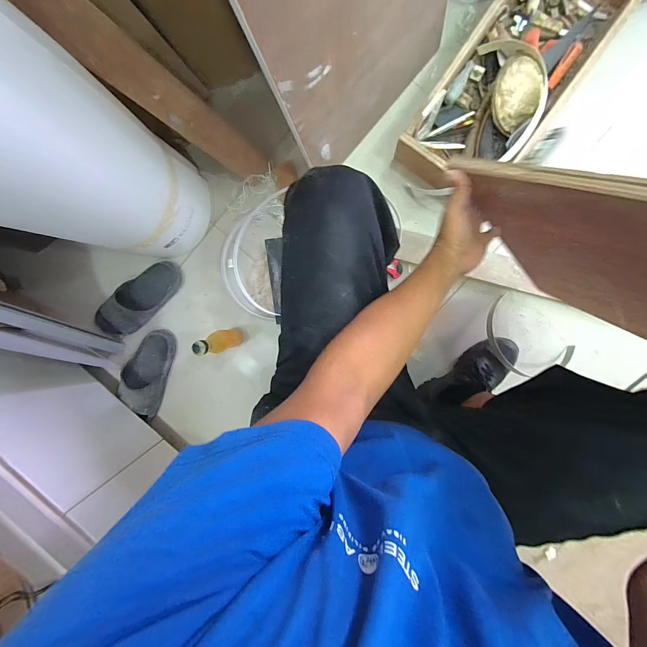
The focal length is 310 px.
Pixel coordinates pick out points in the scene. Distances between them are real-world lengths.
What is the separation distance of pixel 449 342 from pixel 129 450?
2.703 ft

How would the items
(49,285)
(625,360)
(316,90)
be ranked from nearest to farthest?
1. (316,90)
2. (625,360)
3. (49,285)

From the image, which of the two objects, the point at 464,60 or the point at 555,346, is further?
the point at 555,346

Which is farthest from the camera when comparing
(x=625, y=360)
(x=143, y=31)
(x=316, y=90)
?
(x=625, y=360)

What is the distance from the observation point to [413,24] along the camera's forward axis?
61.2cm

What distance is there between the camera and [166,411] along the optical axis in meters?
0.85

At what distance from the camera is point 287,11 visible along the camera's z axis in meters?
0.41

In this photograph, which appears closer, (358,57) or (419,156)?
(358,57)

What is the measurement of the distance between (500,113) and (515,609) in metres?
0.83

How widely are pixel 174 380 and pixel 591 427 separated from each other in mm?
904

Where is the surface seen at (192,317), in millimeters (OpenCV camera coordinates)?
(-363, -16, 856)

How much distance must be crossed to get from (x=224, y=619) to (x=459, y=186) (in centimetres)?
48.4

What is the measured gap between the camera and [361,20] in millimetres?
509

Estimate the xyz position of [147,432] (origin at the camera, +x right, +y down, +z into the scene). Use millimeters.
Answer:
(-434, 268, 763)

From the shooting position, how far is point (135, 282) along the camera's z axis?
799 millimetres

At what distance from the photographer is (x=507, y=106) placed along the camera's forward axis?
0.67 meters

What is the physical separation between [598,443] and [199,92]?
104.9 centimetres

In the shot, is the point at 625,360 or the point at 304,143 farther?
the point at 625,360

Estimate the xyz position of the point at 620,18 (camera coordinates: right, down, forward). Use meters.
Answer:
(0.602, -0.618, 0.628)

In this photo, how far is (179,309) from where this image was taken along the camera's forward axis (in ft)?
2.79

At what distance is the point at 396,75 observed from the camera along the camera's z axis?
687 mm

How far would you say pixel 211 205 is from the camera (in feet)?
2.70

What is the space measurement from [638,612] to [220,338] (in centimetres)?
73.3
